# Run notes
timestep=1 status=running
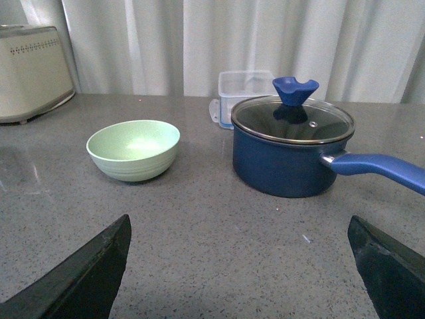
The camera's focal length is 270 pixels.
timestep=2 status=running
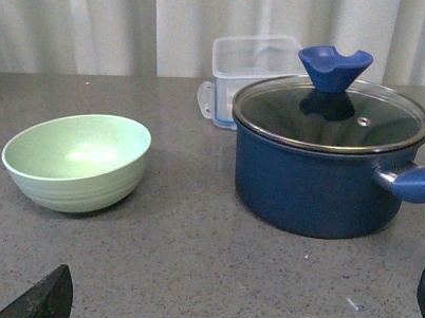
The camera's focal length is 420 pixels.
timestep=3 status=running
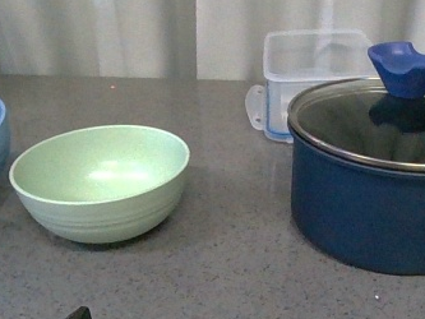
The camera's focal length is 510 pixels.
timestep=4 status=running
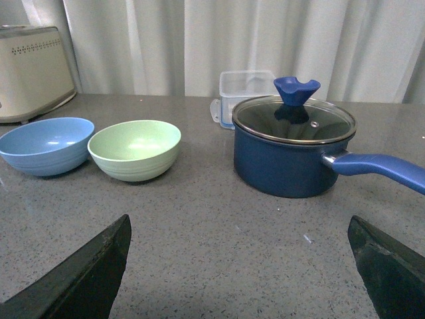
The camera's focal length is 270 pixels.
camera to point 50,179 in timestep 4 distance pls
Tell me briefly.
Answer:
The depth of point 50,179 in timestep 4 is 0.401 metres.
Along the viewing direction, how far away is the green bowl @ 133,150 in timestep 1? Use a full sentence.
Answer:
Seen from the camera, the green bowl @ 133,150 in timestep 1 lies at a depth of 0.447 metres.
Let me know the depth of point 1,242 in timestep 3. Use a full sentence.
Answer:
The camera is separated from point 1,242 in timestep 3 by 0.404 metres.
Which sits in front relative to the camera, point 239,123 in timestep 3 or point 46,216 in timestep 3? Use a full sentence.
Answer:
When point 239,123 in timestep 3 and point 46,216 in timestep 3 are compared by distance to the camera, the closer is point 46,216 in timestep 3.
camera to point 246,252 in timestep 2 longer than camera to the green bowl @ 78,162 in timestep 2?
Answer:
no
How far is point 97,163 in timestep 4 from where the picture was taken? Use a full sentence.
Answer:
Point 97,163 in timestep 4 has a depth from the camera of 0.362 metres.
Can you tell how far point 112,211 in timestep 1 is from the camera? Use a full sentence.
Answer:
From the lens, point 112,211 in timestep 1 is about 0.339 metres away.
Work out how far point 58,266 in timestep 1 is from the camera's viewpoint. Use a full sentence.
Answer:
The distance from the camera to point 58,266 in timestep 1 is 0.071 metres.
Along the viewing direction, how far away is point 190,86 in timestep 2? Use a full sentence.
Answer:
The camera sees point 190,86 in timestep 2 at a depth of 0.727 metres.
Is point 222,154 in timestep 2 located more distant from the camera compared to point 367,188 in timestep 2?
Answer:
yes
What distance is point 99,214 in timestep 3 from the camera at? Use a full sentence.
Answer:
The distance from the camera to point 99,214 in timestep 3 is 0.352 metres.
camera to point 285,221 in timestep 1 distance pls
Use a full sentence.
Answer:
The camera sees point 285,221 in timestep 1 at a depth of 0.323 metres.
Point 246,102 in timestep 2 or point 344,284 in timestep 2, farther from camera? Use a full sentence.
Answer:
Of point 246,102 in timestep 2 and point 344,284 in timestep 2, the one sitting further away is point 246,102 in timestep 2.
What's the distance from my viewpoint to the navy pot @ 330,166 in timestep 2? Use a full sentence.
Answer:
The distance between the lens and the navy pot @ 330,166 in timestep 2 is 0.320 metres.
